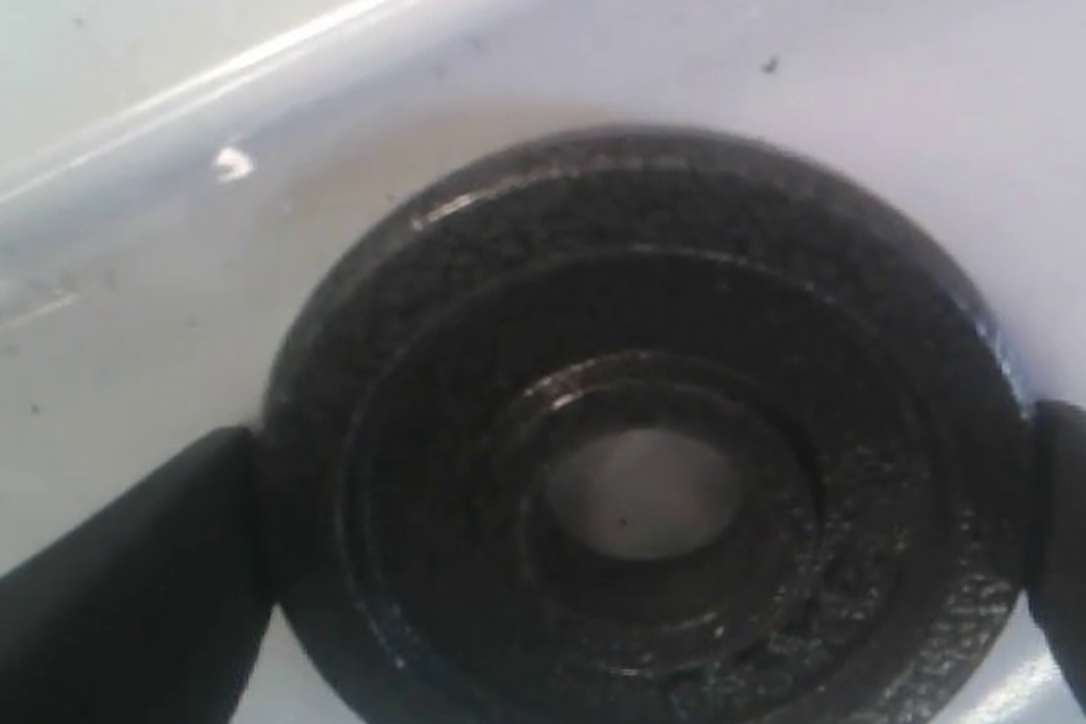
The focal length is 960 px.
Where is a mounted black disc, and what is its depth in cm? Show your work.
Position in the image: (597, 300)
Endpoints: (265, 467), (1026, 467)
Size in pixels = 1026 - 265 = 761 px
Real size ≈ 8.1 cm
Depth = focal length · real size / size in pixels = 960 · 8.1 / 761 = 10.2 cm
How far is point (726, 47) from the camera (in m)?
0.10
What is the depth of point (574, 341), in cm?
10.0
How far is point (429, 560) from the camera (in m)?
0.10
